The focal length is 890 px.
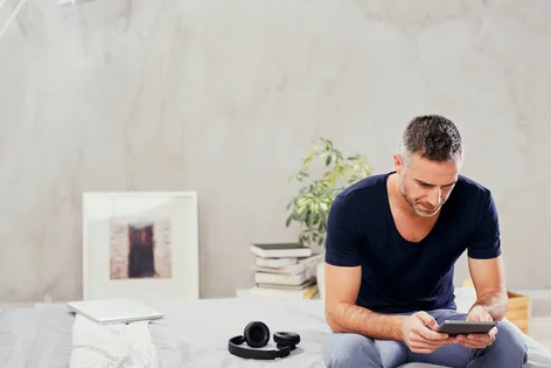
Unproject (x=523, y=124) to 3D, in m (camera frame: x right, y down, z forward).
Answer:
(1.26, -0.30, 4.48)

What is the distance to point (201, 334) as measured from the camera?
2.72 metres

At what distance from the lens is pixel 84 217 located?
400cm

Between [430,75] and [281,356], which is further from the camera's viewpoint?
[430,75]

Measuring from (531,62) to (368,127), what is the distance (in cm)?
92

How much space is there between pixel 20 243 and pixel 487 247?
7.73 feet

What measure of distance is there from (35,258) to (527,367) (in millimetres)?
2489

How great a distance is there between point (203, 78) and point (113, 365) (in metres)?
2.07

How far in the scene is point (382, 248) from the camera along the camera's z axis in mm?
2468

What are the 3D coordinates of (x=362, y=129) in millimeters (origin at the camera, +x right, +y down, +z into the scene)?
(422, -266, 4304)

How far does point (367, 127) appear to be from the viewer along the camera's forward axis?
4307mm

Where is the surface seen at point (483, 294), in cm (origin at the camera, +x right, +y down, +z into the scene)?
(59, 32, 250)

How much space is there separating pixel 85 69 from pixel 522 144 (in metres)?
2.18

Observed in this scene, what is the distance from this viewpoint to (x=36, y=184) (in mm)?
4059

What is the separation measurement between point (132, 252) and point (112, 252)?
0.09m

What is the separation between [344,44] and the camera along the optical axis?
4.25m

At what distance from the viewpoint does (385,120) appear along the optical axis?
4.32 metres

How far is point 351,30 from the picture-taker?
4255 mm

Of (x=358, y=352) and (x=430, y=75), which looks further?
(x=430, y=75)

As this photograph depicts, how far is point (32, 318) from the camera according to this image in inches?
117
